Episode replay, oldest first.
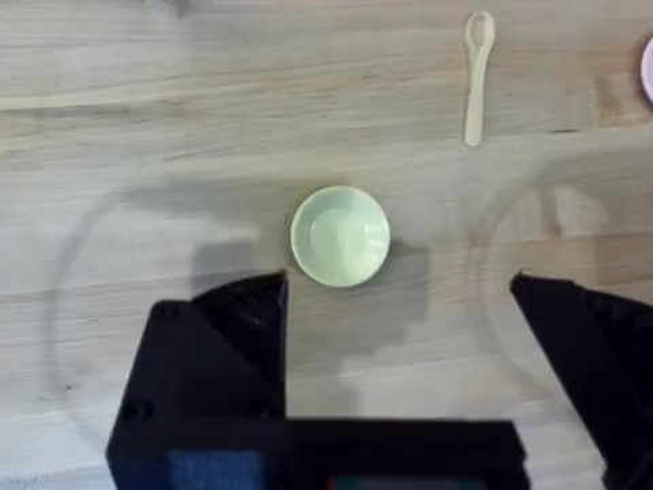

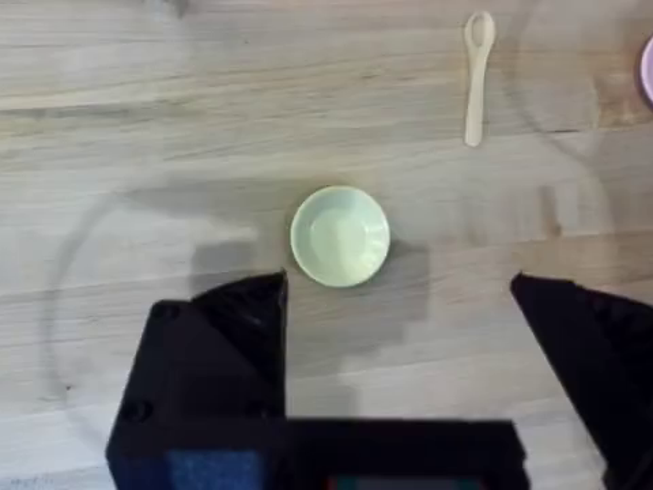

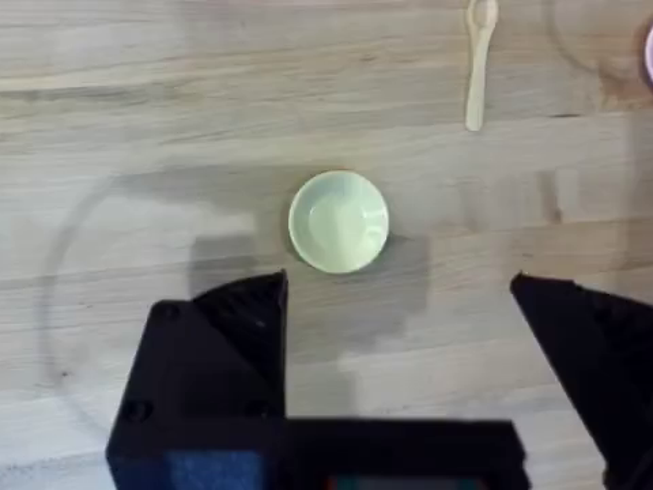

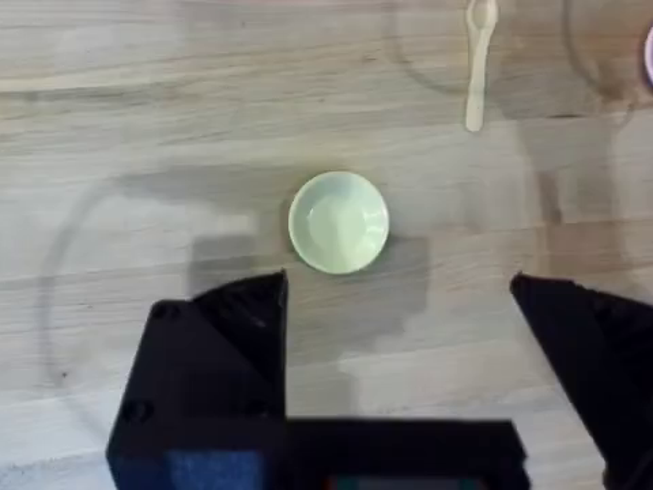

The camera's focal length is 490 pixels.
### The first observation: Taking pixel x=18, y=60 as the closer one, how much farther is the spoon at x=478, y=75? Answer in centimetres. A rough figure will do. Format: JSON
{"value_cm": 7}

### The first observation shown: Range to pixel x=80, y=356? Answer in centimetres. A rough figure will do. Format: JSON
{"value_cm": 37}

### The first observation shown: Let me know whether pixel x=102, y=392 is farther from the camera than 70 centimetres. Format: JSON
{"value": false}

